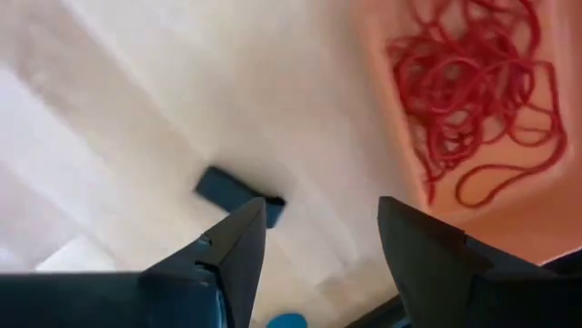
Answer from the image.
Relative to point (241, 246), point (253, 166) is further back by 11.6 centimeters.
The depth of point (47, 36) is 15.7 centimeters.
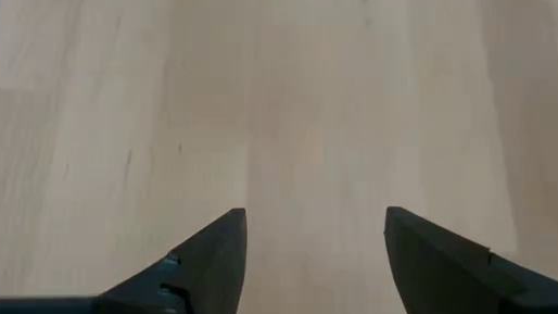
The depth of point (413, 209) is 18.0 centimeters.
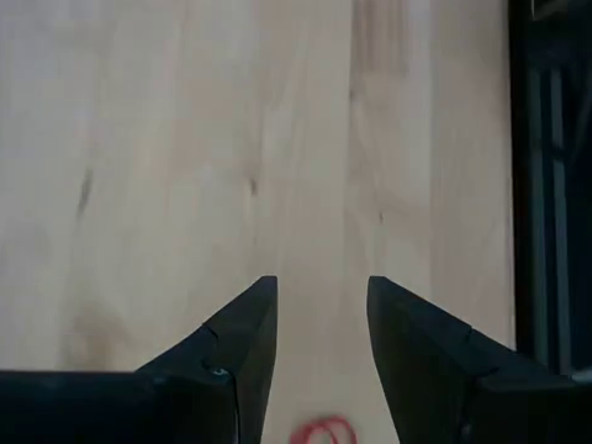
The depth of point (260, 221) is 20.5 centimeters.
